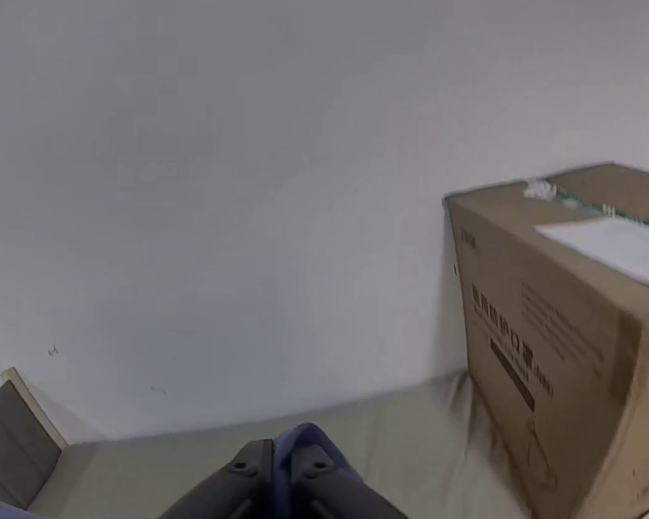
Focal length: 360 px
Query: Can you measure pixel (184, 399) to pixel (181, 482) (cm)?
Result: 26.1 cm
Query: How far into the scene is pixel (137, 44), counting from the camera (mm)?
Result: 664 mm
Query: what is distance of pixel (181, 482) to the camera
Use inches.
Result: 30.9 in
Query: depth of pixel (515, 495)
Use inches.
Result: 21.7 in
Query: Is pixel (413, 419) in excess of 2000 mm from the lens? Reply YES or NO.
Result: NO
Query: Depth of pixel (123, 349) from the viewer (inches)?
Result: 36.0 in
